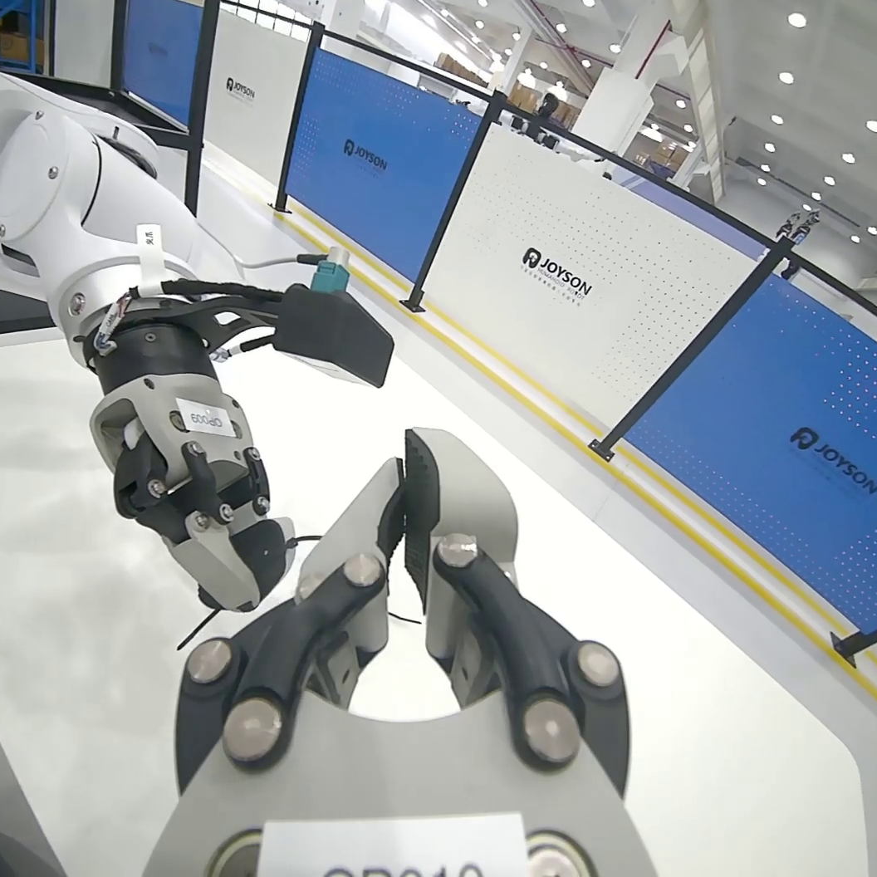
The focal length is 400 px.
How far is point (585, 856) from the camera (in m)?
0.048
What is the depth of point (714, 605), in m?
1.605
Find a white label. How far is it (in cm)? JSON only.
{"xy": [488, 845], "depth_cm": 4.7}
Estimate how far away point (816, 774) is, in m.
0.396
